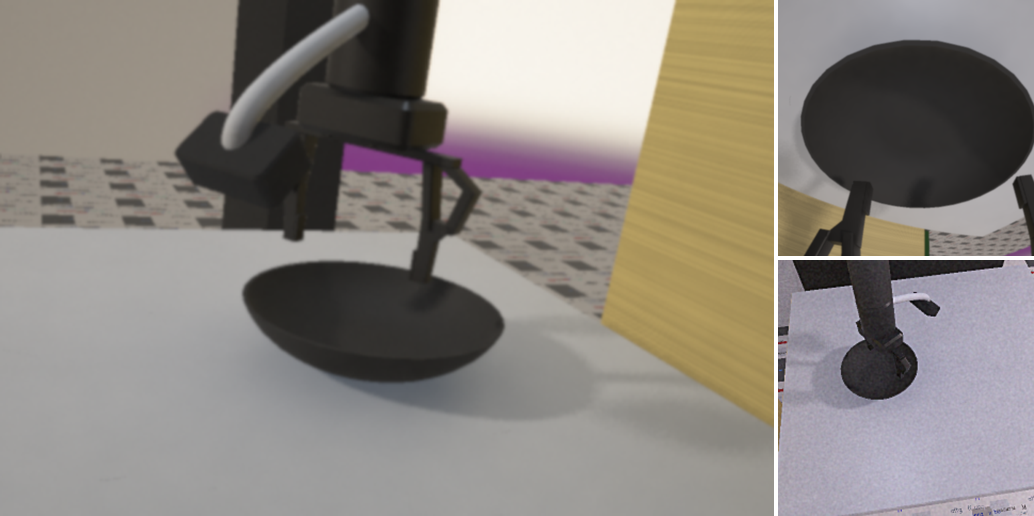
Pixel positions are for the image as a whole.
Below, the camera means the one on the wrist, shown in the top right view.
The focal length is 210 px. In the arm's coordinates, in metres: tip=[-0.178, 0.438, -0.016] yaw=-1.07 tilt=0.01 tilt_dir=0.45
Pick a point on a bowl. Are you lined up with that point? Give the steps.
Bowl: pixel (919, 123)
Going straight down, the gripper lands at: (939, 119)
Error right in the image ≈ -0.017 m
Error up in the image ≈ -0.003 m
Image right, in the arm's axes = (cos(yaw), sin(yaw)) = (cos(-1.07), sin(-1.07)) = (0.480, -0.877)
Image up, in the arm's axes = (-sin(yaw), cos(yaw)) = (0.877, 0.480)
Move = error right * image right + error up * image up = -0.017 * (0.480, -0.877) + (-0.003) * (0.877, 0.480) = (-0.011, 0.013) m
Target = tip + move = (-0.178, 0.438) + (-0.011, 0.013) = (-0.189, 0.451) m
Length of the move = sqrt((-0.011)^2 + 0.013^2) = 0.017 m
Lined up (within 0.02 m)? 0.017 < 0.02, so yes
